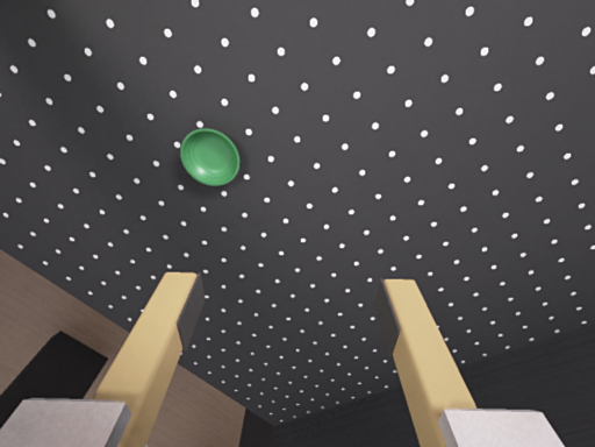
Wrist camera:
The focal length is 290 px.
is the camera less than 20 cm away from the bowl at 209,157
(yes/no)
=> no
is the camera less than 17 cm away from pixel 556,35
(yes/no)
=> no
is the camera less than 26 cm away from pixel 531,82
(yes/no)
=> no
